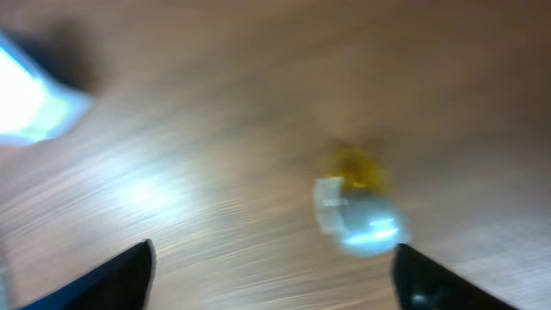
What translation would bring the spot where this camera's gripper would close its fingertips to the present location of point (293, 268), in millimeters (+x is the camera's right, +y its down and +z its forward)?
(23, 93, 219)

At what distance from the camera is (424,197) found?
0.282 metres

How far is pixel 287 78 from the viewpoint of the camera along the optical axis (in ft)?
0.977

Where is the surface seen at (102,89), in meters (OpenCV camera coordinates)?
(-0.210, -0.080, 0.342)

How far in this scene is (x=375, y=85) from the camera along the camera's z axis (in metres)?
0.282

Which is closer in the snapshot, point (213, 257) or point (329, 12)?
point (329, 12)

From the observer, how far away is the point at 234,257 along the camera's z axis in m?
0.325

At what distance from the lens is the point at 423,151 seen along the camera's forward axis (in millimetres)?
279

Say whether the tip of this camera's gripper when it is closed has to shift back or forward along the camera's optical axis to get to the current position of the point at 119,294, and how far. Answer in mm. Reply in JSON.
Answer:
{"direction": "back", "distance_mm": 20}

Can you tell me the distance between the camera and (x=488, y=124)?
0.873 feet

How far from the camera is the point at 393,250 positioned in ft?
0.958

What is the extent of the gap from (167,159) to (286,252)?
6.91 inches

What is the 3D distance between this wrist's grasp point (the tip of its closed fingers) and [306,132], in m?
0.215

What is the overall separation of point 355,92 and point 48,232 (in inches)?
17.01

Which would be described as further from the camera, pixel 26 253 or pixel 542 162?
pixel 26 253

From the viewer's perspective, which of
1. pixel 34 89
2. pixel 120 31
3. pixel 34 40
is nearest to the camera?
pixel 34 89

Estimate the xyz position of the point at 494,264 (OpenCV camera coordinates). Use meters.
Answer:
(0.221, 0.110, 0.276)

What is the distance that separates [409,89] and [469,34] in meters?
0.073

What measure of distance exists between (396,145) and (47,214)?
44.7 centimetres

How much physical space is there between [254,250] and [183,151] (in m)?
0.141

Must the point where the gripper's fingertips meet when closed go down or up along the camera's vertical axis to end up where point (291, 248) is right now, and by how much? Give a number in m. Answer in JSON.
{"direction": "down", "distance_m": 0.070}

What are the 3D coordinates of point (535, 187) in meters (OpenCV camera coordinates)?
(0.251, 0.031, 0.263)

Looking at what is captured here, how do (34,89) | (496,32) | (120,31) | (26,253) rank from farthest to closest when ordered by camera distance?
(26,253) > (120,31) > (34,89) > (496,32)

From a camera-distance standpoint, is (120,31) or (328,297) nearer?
(328,297)

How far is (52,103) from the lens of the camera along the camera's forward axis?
1.078 feet

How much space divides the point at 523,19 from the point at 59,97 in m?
0.491

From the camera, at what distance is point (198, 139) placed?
0.322 m
